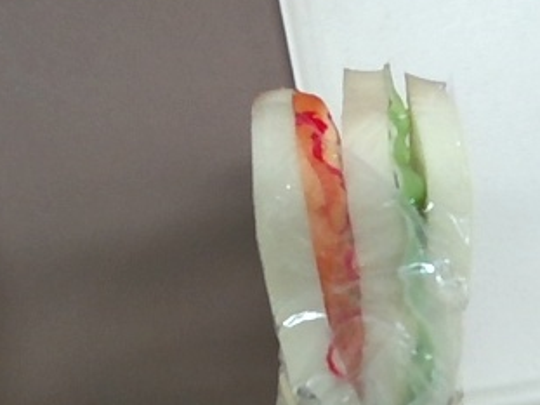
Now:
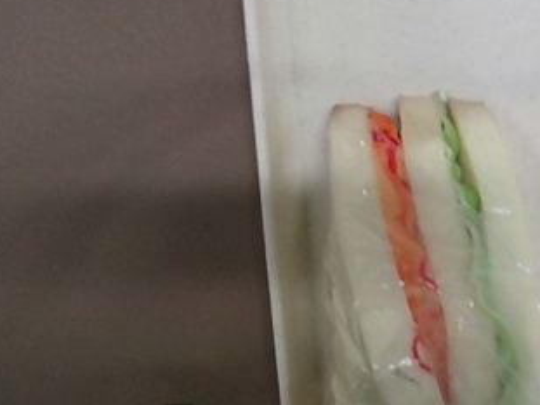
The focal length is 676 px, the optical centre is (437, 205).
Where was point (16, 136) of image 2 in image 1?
[145, 133]
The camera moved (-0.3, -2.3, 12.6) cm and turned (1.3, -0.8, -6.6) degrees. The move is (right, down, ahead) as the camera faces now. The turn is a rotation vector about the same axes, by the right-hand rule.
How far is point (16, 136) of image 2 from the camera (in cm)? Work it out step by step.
Match in image 1: (145, 133)
Lens distortion: small
Without the rotation = (145, 133) rotated by (-1.3, 0.8, 6.6) degrees = (166, 117)
Disparity in x = 166 - 16 = 150 px
Pixels from centre = 166 - 437 = -271 px
Depth = (focal length * move right - pixels from centre * move ahead) / disparity = (676 * (-0.3) - (-271) * 12.6) / 150 = (-202.8 - (-3414.6)) / 150 = 3211.8 / 150 = 21.4 cm
